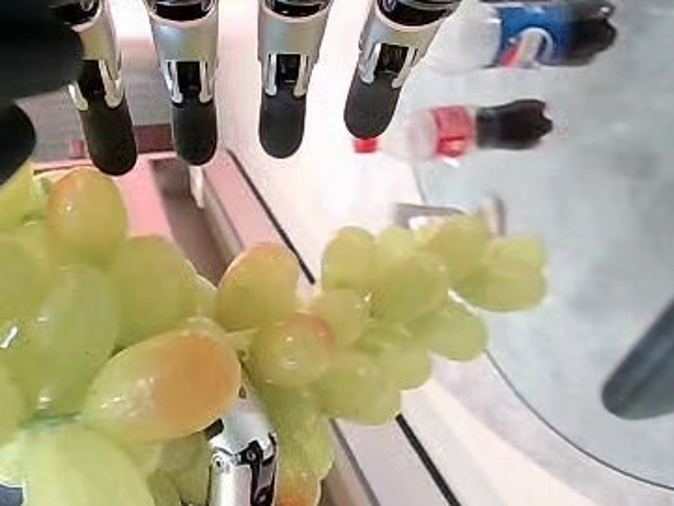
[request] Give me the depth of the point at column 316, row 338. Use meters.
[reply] 0.160
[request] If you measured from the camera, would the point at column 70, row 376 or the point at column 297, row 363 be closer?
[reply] point at column 70, row 376
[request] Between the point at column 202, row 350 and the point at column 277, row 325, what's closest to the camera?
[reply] point at column 202, row 350
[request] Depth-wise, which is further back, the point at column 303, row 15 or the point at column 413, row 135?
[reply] point at column 413, row 135
